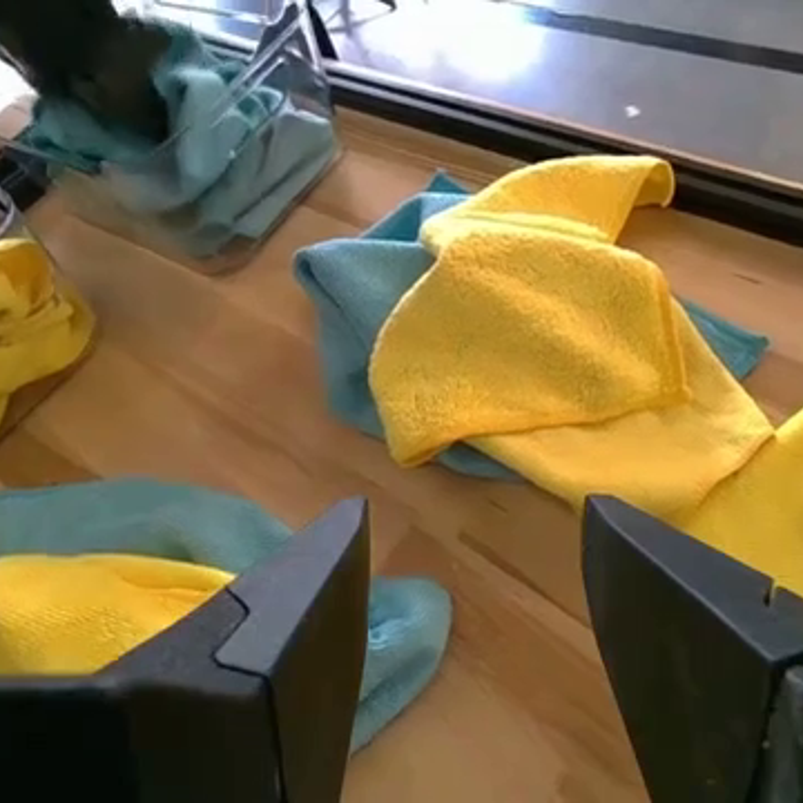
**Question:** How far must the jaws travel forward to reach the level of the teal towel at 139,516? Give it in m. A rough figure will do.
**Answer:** Around 0.23 m.

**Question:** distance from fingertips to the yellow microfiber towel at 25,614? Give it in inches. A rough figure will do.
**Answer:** Around 10 in.

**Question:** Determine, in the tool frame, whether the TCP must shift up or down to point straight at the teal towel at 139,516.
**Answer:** Down.

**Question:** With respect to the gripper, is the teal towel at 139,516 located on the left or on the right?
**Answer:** Left.

